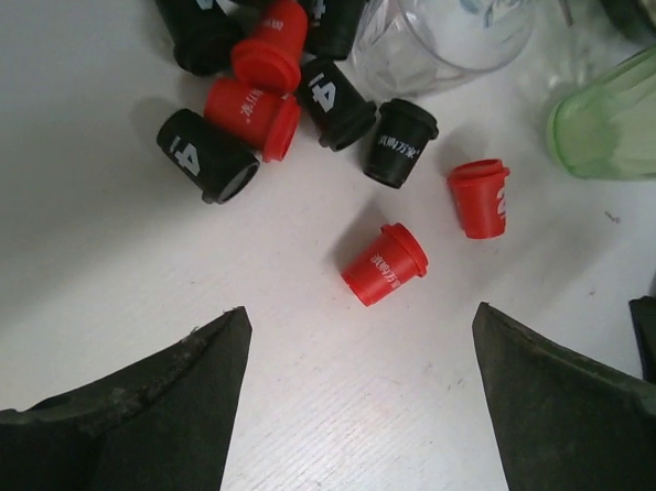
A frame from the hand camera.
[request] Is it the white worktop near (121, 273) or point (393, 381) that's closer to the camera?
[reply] The white worktop near (121, 273)
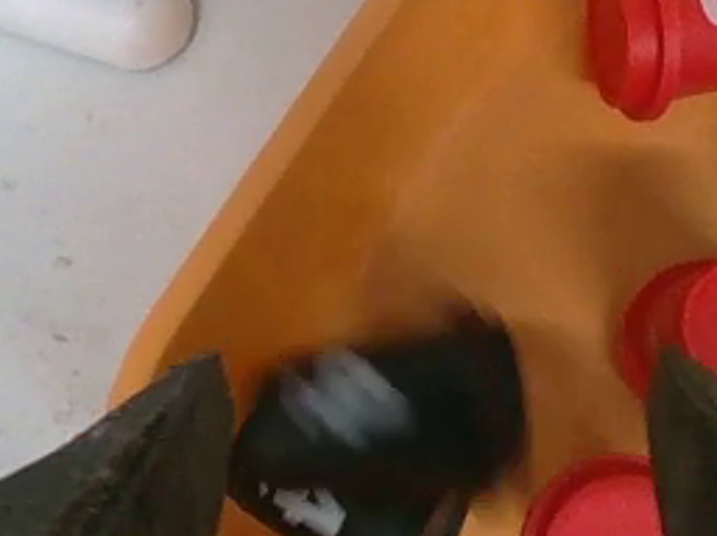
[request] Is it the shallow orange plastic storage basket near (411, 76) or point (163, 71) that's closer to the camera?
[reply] The shallow orange plastic storage basket near (411, 76)
